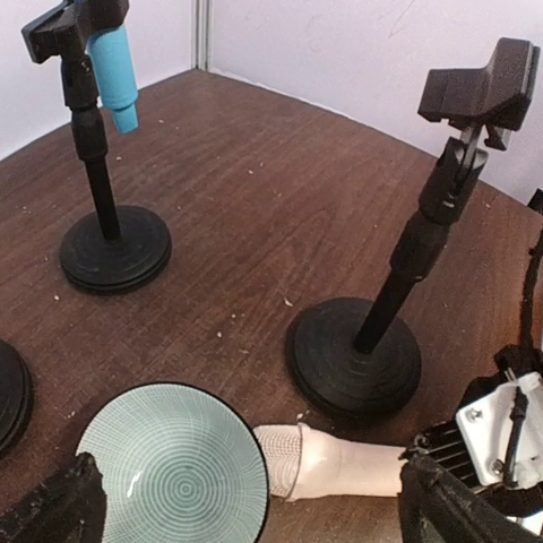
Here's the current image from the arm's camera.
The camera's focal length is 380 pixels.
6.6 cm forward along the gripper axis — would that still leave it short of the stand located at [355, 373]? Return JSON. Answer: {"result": true}
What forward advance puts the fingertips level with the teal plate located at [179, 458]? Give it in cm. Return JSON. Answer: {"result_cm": 8.7}
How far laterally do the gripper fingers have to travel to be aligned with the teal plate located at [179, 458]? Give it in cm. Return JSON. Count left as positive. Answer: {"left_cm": 4.4}
